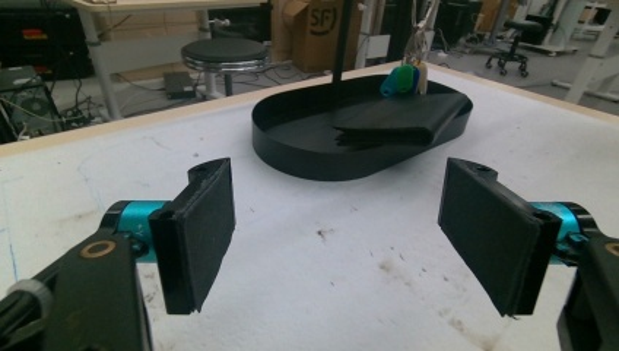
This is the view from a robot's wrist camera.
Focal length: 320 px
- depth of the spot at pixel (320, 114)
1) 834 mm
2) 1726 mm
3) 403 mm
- 3
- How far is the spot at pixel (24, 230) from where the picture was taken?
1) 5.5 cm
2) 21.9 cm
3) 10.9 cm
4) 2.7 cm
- 2
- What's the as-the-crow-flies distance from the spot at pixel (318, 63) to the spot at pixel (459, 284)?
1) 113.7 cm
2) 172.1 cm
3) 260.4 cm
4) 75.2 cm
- 3
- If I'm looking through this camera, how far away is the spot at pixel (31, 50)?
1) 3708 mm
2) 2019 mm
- 2
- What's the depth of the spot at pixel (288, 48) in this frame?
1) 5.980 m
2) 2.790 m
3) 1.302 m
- 2
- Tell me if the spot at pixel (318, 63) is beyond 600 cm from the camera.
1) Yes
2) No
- 2
